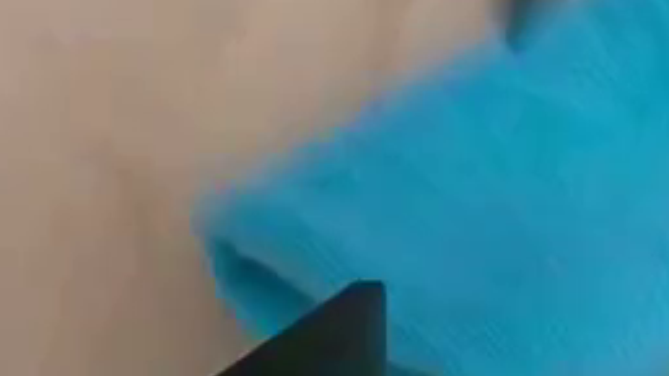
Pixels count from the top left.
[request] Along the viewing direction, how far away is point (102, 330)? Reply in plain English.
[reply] The picture puts point (102, 330) at a depth of 193 millimeters.
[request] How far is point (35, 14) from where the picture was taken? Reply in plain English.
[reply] The range from the camera to point (35, 14) is 235 millimeters.
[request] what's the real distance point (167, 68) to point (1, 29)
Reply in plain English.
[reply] The actual distance between point (167, 68) and point (1, 29) is close to 42 millimeters.
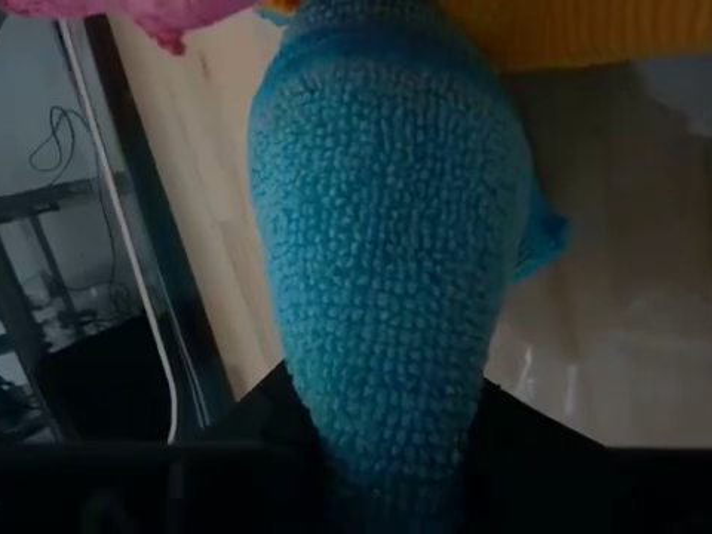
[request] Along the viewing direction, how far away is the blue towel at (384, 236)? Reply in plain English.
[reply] The picture puts the blue towel at (384, 236) at a depth of 63 millimeters.
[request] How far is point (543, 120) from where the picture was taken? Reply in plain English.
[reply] The range from the camera to point (543, 120) is 114 millimeters.
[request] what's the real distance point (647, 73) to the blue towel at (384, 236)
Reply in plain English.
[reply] The actual distance between point (647, 73) and the blue towel at (384, 236) is close to 74 millimeters.
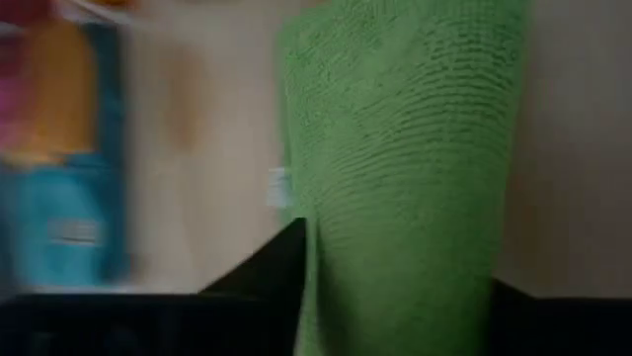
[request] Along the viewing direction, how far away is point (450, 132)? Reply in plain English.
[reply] The picture puts point (450, 132) at a depth of 77 millimeters.
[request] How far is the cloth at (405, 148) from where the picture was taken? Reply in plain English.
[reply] The range from the camera to the cloth at (405, 148) is 82 millimeters.
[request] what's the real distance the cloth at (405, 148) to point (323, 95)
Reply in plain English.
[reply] The actual distance between the cloth at (405, 148) and point (323, 95) is close to 43 millimeters.
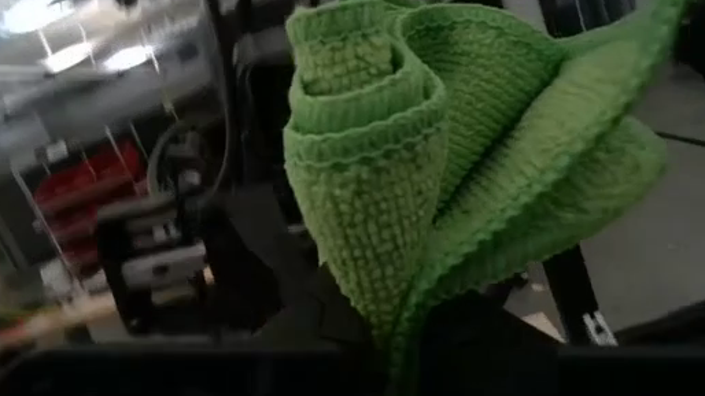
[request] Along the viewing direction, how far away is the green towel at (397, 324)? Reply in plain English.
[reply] The picture puts the green towel at (397, 324) at a depth of 77 millimeters.
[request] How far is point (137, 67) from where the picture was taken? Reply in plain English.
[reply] The range from the camera to point (137, 67) is 4315 millimeters.
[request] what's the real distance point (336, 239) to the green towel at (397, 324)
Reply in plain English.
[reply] The actual distance between point (336, 239) and the green towel at (397, 324) is close to 18 millimeters.
